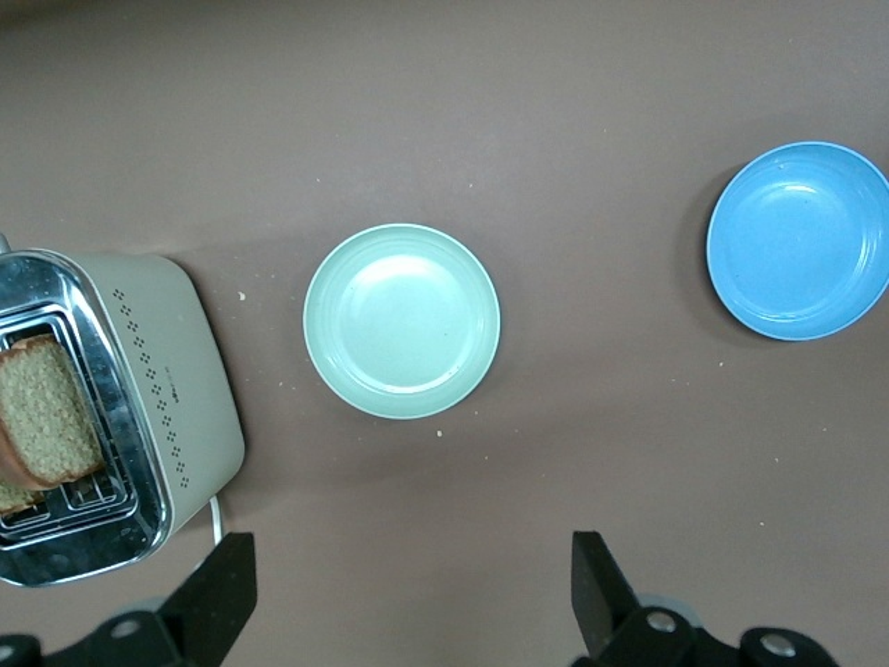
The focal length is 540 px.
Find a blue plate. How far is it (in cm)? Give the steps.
Pixel: (798, 253)
Edges: (798, 143), (798, 339)
Size in the image = 339 − 143 = 196 px
Actual size ≈ 19.7 cm
Depth = focal length × actual size / size in the image = 540 × 19.7 / 196 = 54.3 cm
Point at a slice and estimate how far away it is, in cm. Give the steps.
Pixel: (50, 448)
Edges: (14, 345), (57, 485)
Size in the image = √((57 − 14)² + (485 − 345)²) = 146 px
Actual size ≈ 10.3 cm
Depth = focal length × actual size / size in the image = 540 × 10.3 / 146 = 38.1 cm
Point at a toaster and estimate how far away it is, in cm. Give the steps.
Pixel: (128, 318)
Edges: (122, 254), (122, 566)
Size in the image = 566 − 254 = 312 px
Actual size ≈ 25.4 cm
Depth = focal length × actual size / size in the image = 540 × 25.4 / 312 = 44.0 cm
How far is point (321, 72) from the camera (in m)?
0.54
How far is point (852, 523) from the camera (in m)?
0.60
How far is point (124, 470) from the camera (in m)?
0.41
